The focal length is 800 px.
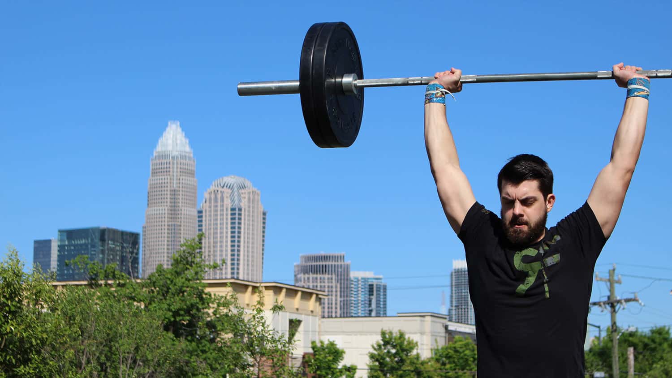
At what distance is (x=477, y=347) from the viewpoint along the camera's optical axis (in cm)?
216

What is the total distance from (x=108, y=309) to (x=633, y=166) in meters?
19.2

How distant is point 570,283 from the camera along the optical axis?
209cm

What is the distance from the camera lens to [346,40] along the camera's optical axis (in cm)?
369

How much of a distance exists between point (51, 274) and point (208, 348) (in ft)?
31.2

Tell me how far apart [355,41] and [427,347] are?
66.8 meters

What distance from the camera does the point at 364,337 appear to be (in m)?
70.6

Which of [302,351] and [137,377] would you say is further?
[302,351]

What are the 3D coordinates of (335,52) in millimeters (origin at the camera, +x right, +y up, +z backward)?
(-1, 595, -3492)

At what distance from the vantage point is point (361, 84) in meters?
3.48

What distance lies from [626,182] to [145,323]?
19818 millimetres

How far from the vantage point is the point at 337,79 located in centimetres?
348

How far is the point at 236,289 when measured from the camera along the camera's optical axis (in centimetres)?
4106

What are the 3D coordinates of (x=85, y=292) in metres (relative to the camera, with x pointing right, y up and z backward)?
(-6.40, -2.65, -20.58)

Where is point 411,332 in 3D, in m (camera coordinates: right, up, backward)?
(6.47, -12.35, -68.94)

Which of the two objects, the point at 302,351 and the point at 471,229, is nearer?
the point at 471,229

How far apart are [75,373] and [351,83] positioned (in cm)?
1635

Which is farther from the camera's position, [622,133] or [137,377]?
[137,377]

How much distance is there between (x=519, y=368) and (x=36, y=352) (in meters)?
16.1

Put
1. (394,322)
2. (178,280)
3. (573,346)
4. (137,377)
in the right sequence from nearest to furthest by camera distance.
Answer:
(573,346) → (137,377) → (178,280) → (394,322)

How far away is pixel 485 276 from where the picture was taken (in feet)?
7.07

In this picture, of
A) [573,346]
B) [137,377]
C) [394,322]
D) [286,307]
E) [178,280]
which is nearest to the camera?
[573,346]

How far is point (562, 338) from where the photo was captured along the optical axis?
6.74 ft
